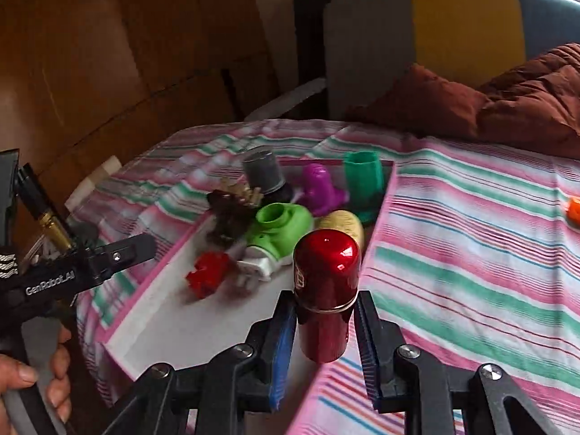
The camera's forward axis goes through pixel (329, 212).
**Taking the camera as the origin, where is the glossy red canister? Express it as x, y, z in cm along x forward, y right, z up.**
(10.4, 0.1, -2.7)

